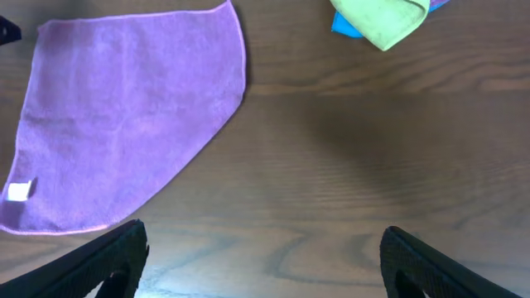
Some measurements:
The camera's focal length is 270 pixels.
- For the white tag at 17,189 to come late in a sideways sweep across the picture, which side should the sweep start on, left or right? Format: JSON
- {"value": "right"}
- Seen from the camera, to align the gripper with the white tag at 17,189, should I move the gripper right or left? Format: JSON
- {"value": "left"}
